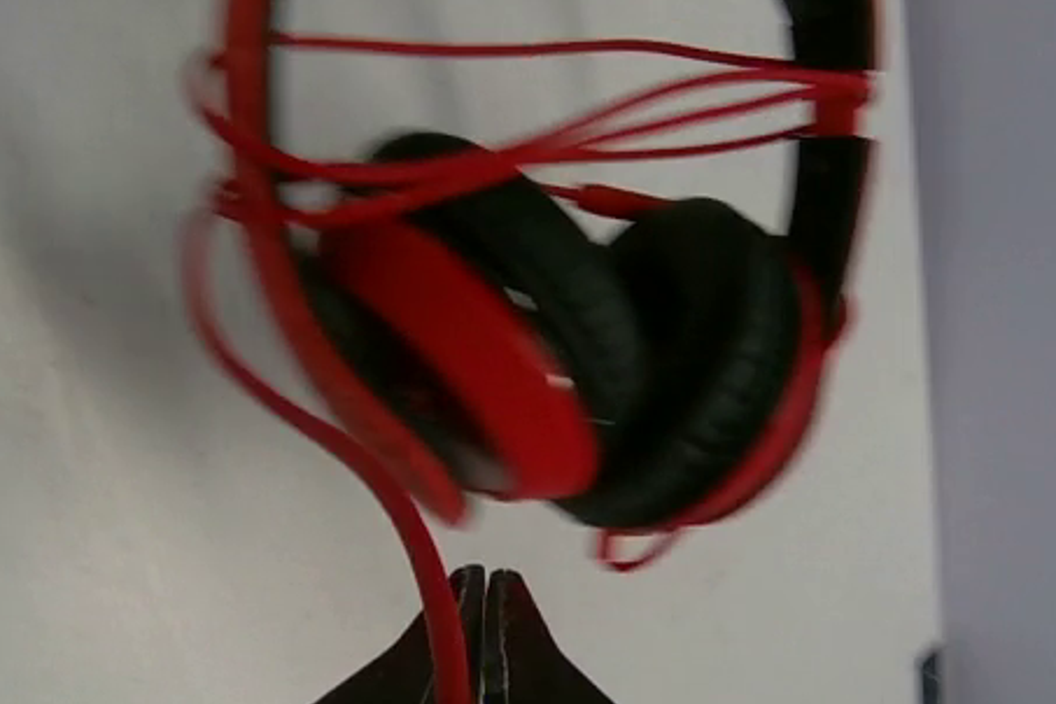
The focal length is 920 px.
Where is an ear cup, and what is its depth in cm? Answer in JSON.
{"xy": [712, 283], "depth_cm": 20.8}
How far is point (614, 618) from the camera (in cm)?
44.2
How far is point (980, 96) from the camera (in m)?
0.521
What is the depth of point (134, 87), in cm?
27.5
